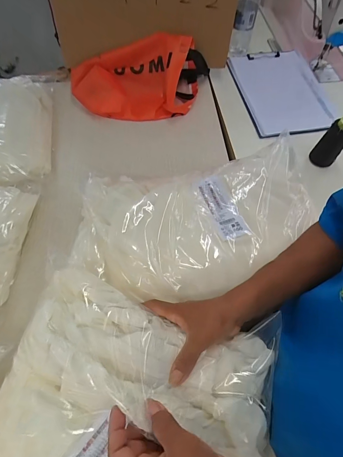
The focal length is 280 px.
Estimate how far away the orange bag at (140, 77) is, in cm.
67.6
